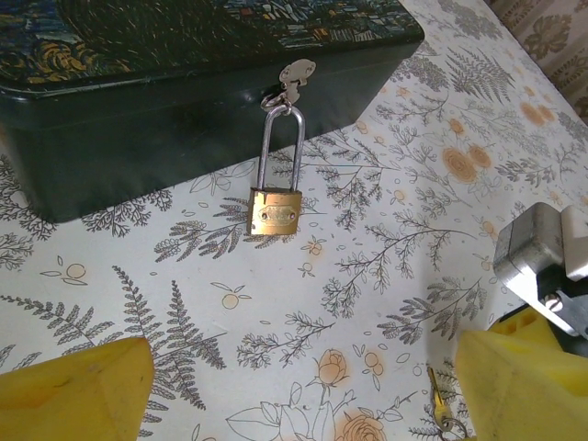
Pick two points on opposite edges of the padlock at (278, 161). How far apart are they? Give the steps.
Real span ≈ 7.1 cm
Opposite edges: (272, 234), (284, 104)
Span in pixels = √((284 − 272)² + (234 − 104)²) = 131 px
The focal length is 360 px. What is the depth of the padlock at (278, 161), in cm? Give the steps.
Distance from the camera = focal length × real span ÷ span in pixels = 360 × 7.1 ÷ 131 = 19.5 cm
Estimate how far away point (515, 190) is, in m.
0.357
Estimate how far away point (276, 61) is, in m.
0.161
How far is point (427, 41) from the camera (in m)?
0.437
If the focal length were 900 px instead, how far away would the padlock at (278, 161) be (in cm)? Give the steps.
Distance from the camera = focal length × real span ÷ span in pixels = 900 × 7.1 ÷ 131 = 48.8 cm
